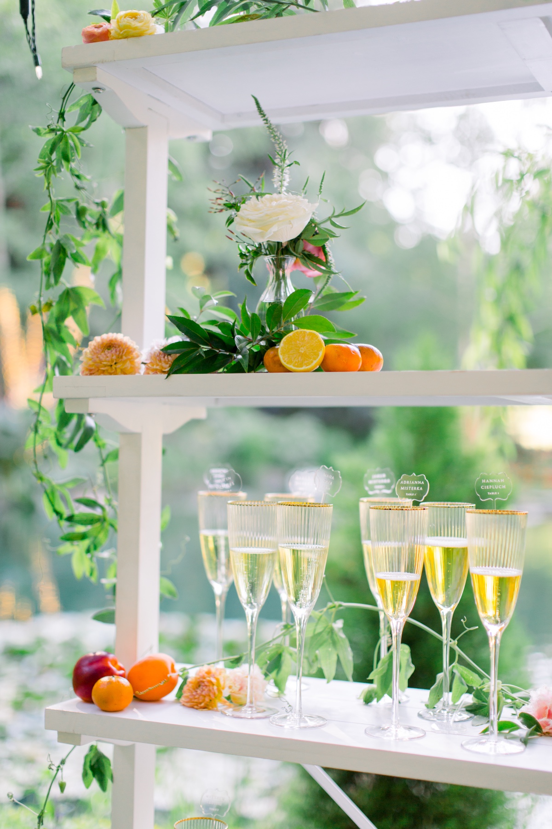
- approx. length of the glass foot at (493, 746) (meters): 0.063
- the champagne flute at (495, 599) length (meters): 0.244
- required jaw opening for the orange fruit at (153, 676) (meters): 0.058
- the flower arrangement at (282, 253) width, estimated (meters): 0.231
